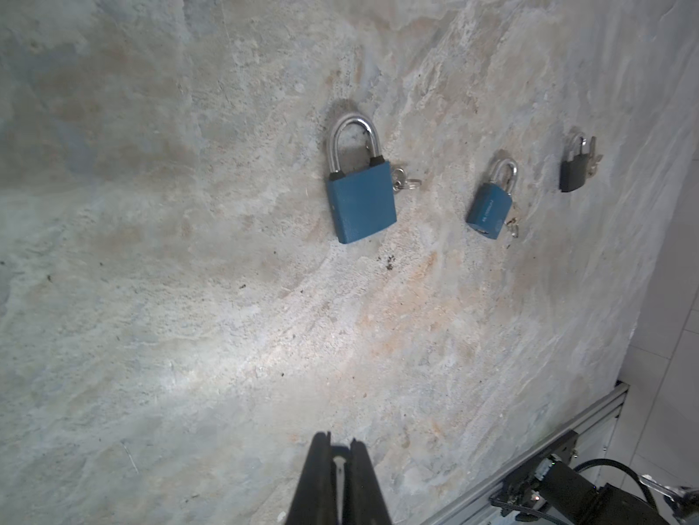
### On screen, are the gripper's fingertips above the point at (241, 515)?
Yes.

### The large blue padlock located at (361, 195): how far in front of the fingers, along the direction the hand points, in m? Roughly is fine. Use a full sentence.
Projected onto the approach axis, the distance from the fingertips to the large blue padlock located at (361, 195) comes to 0.13m.

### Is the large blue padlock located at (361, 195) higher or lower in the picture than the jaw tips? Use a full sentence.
The large blue padlock located at (361, 195) is higher in the picture.

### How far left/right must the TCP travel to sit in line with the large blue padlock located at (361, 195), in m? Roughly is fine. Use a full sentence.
Seen from the wrist camera, the large blue padlock located at (361, 195) is offset from the fingertips by 0.02m right.

